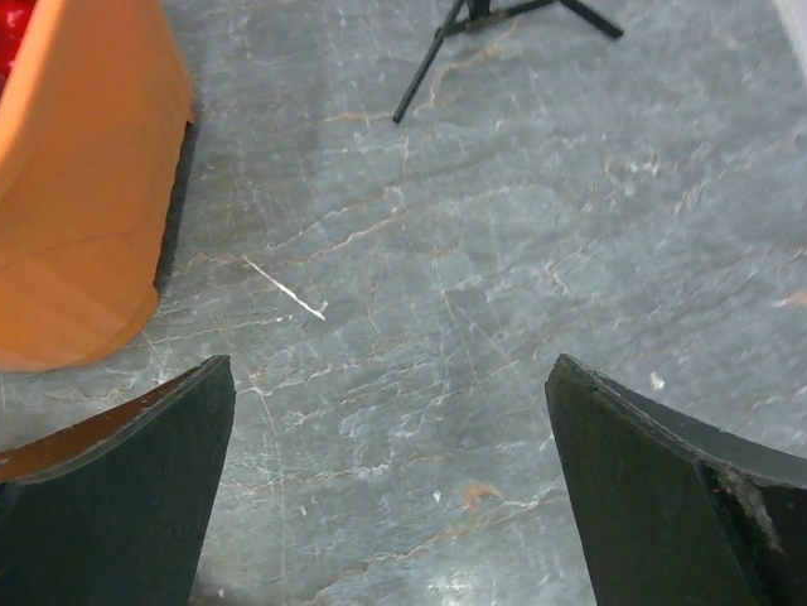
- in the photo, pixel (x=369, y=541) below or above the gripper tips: below
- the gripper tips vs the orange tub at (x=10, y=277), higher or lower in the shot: lower
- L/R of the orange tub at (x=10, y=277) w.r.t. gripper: left
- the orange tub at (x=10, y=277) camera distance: 0.214 meters
